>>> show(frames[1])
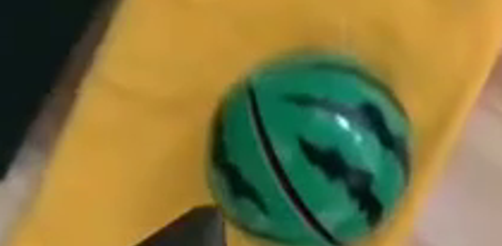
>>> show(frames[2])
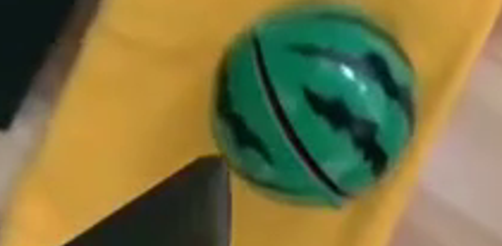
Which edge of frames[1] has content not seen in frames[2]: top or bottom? top
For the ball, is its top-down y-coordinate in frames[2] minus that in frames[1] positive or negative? negative
